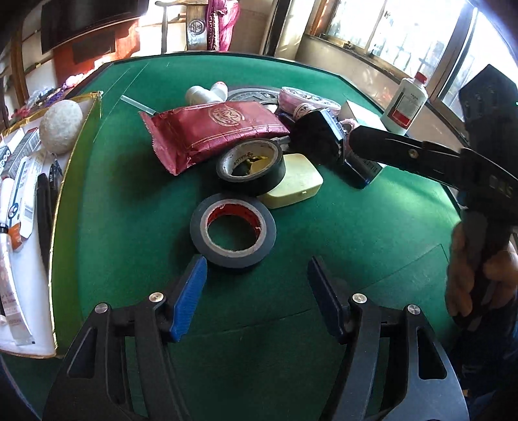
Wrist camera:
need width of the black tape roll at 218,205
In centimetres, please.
Close to 6.1 centimetres.
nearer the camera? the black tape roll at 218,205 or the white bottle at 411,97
The black tape roll is closer.
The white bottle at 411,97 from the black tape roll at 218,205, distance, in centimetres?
48.2 centimetres or so.
